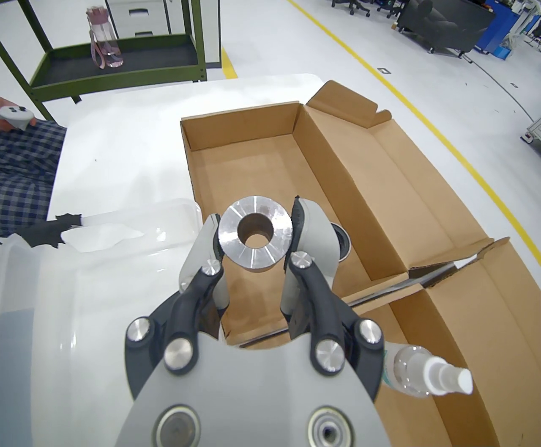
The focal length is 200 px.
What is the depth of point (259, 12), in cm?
245.3
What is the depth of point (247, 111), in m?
0.34
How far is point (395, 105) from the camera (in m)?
1.64
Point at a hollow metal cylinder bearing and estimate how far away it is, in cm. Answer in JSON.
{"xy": [254, 214], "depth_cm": 11.2}
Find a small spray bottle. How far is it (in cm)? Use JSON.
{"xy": [412, 371], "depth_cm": 14.4}
